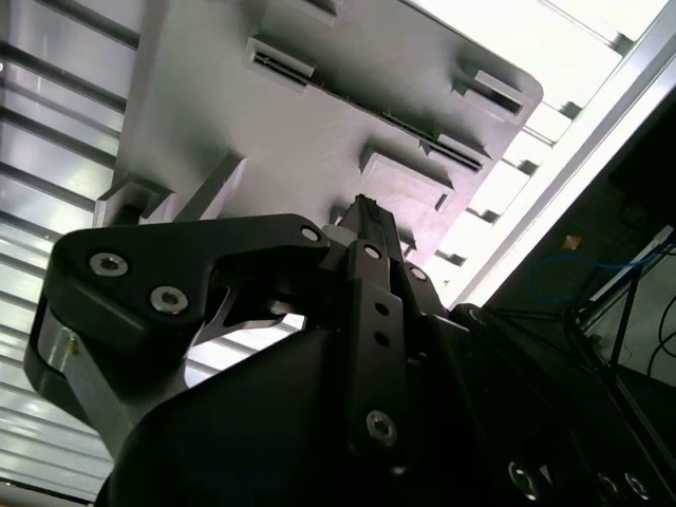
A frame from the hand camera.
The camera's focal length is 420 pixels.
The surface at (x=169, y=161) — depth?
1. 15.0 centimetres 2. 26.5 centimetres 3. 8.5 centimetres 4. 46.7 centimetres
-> 2
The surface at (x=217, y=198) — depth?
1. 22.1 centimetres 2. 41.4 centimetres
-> 1
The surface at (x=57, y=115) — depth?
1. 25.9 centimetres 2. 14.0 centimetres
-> 1
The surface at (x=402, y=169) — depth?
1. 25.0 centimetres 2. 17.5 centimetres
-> 1
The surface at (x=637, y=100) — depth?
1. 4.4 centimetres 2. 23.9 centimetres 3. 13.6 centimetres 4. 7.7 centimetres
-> 2
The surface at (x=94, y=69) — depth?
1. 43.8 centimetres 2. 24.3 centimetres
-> 2
